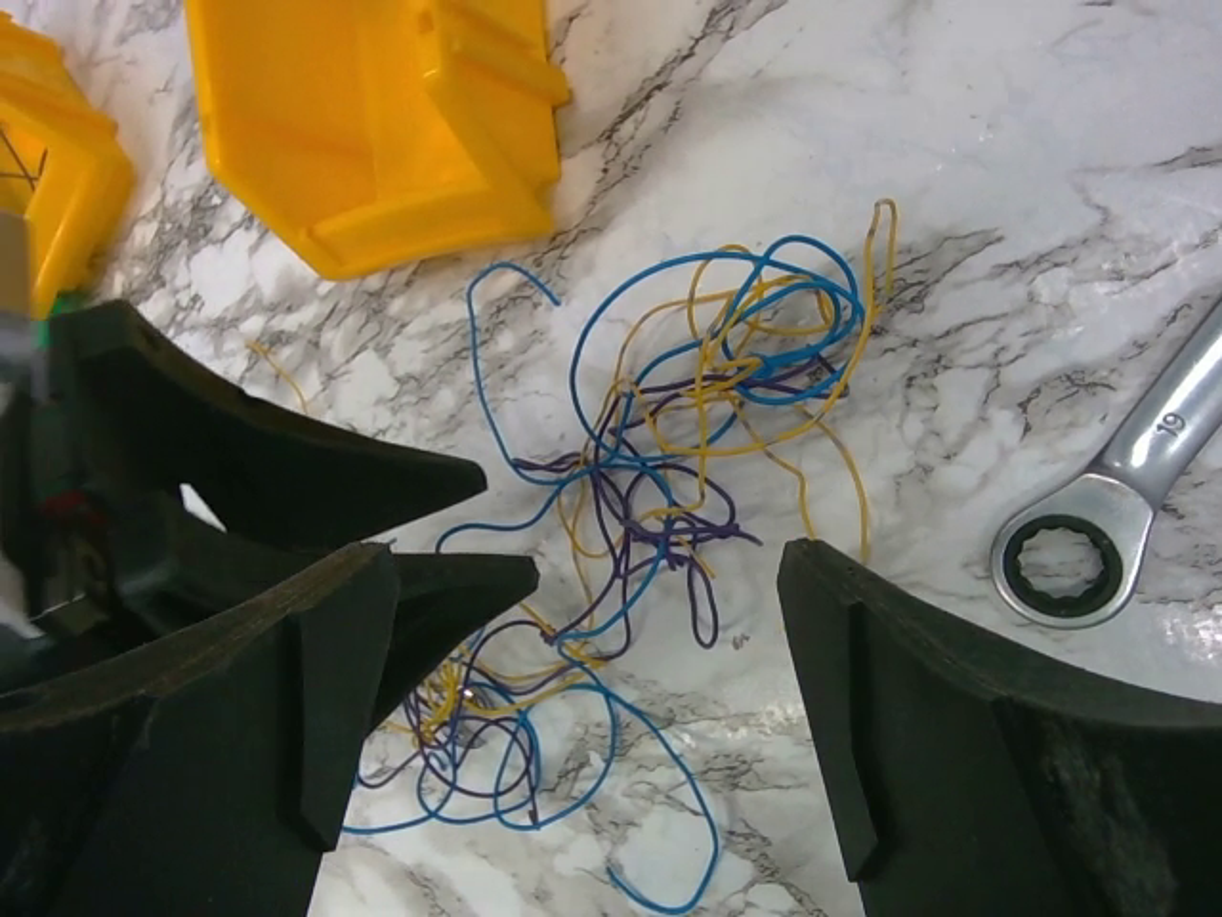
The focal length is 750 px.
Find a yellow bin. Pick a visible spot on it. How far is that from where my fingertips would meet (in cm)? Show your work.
Where the fingertips would meet: pixel (585, 562), depth ~ 14.9 cm
Yellow bin: pixel (384, 128), depth ~ 33.4 cm
Ahead = object depth - fingertip depth = 33.4 - 14.9 = 18.5 cm
Right of the fingertips ~ -9.8 cm
Down from the fingertips ~ -16.9 cm
Straight-line distance = sqrt(ahead**2 + right**2 + down**2) = sqrt(18.5**2 + (-9.8)**2 + (-16.9)**2) = 26.9 cm
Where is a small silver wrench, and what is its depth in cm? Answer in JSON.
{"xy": [1110, 505], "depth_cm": 19.8}
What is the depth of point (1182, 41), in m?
0.195
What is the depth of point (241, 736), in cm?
9.0
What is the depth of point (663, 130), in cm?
27.3
